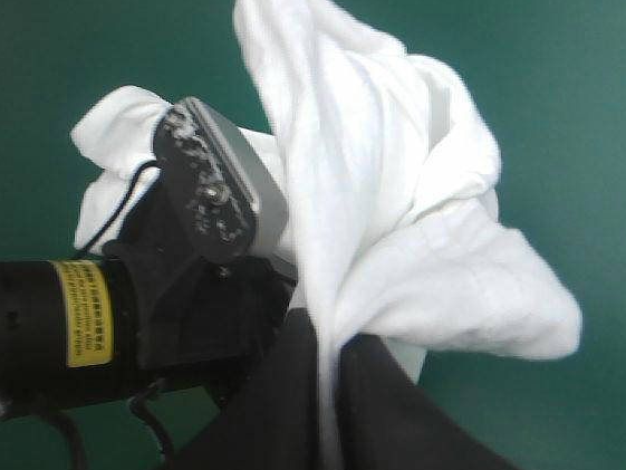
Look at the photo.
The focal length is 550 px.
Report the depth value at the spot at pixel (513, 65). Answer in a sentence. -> That's 29.4 centimeters.
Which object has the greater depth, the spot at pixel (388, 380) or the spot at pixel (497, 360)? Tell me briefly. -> Looks like the spot at pixel (497, 360).
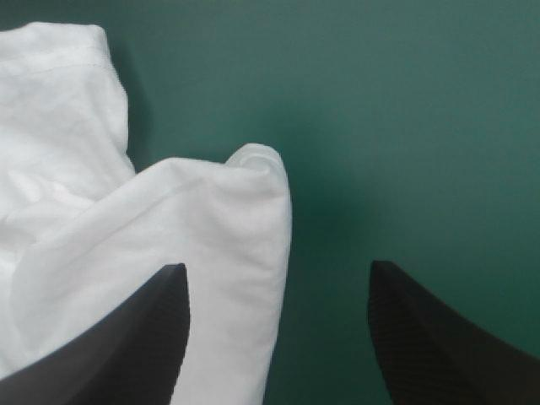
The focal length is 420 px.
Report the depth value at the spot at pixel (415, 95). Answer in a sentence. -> That's 19.0 centimeters.
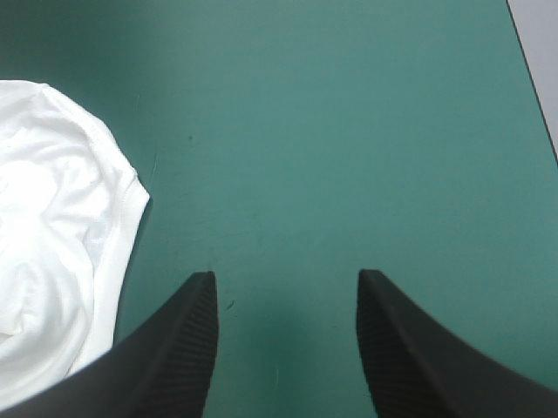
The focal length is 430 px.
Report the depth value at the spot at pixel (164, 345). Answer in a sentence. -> That's 8.2 centimeters.
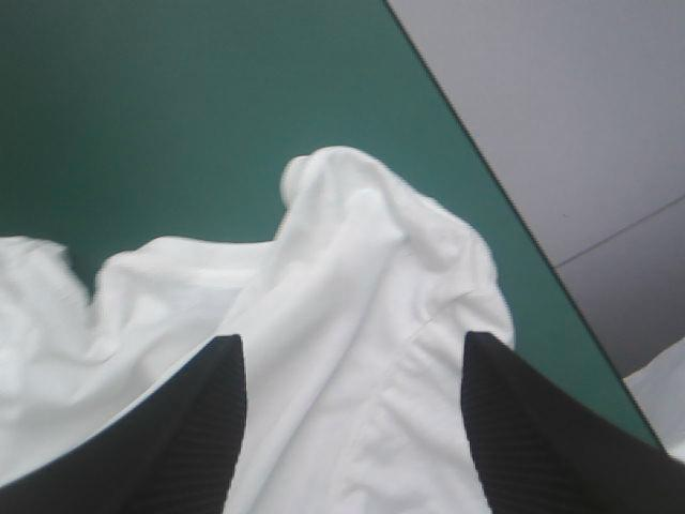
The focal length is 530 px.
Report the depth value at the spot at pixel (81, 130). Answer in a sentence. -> That's 32.4 centimeters.
